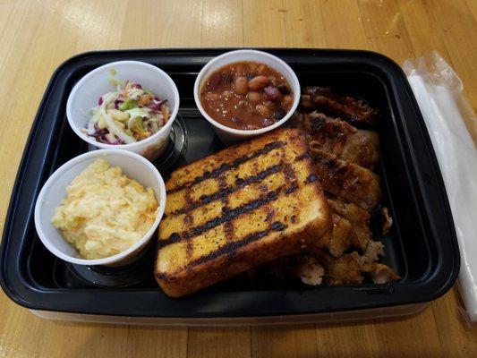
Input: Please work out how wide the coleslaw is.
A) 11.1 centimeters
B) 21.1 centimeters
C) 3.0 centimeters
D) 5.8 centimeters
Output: D)
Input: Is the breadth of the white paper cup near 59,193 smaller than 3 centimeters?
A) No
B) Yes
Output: A)
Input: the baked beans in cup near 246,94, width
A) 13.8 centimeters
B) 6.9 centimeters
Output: B)
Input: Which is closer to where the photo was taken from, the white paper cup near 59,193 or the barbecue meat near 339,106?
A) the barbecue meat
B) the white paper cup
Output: B)
